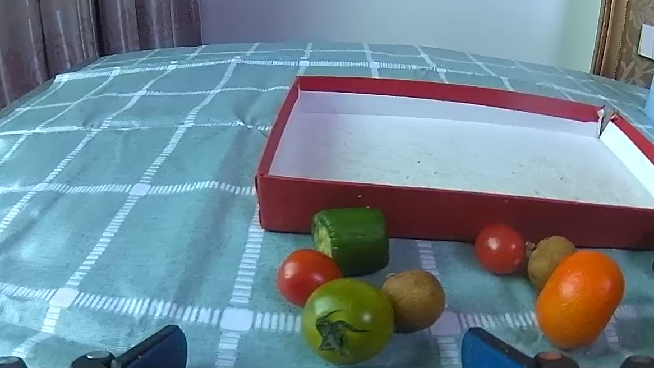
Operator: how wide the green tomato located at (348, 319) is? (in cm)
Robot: Approximately 3 cm
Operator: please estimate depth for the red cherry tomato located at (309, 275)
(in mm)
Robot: Approximately 174 mm
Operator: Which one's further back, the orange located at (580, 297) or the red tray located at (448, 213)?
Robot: The red tray
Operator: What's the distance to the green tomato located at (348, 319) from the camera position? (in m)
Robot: Approximately 0.14 m
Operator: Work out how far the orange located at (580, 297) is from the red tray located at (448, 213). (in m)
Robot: Approximately 0.08 m
